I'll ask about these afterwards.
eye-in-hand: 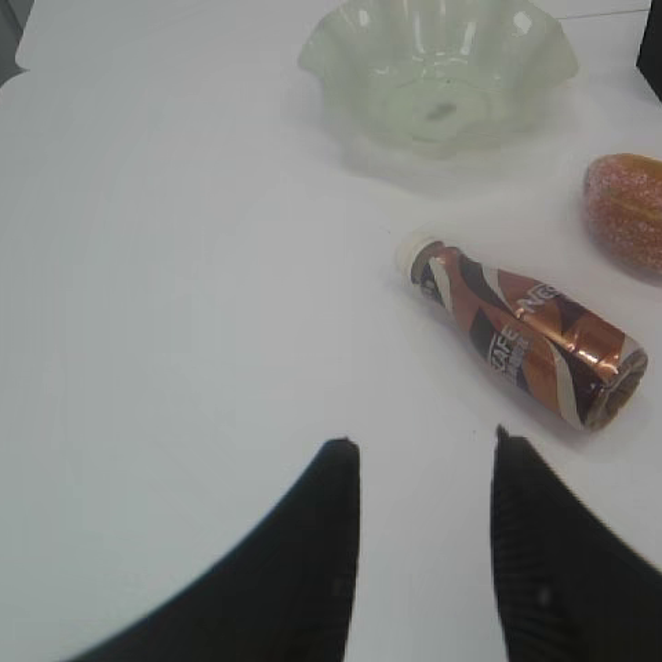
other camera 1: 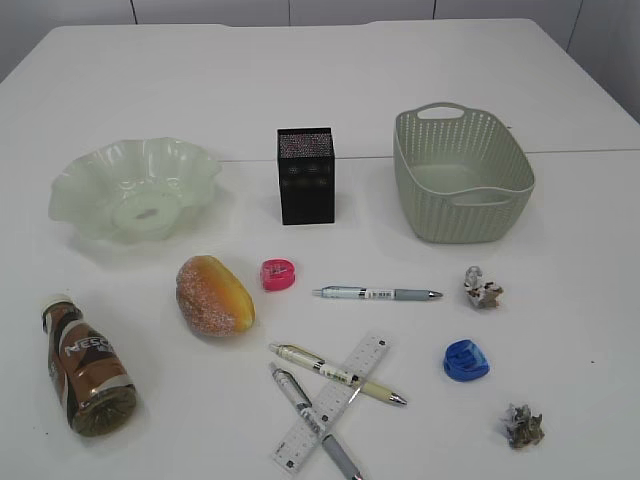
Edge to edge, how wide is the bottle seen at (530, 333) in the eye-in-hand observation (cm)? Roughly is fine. Probably around 6 centimeters.
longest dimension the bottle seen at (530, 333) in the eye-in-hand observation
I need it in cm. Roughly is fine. Roughly 15 centimeters at its longest.
